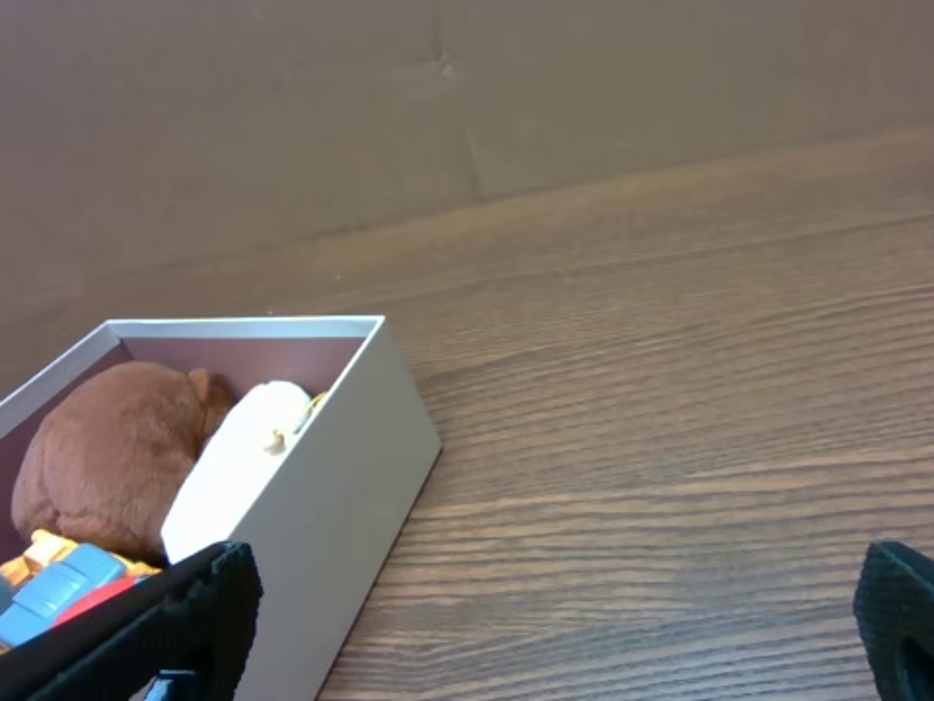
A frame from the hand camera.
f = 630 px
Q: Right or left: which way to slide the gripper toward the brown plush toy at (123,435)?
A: left
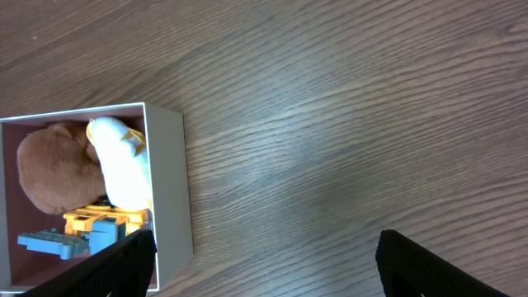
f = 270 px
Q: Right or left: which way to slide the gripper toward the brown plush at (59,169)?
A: left
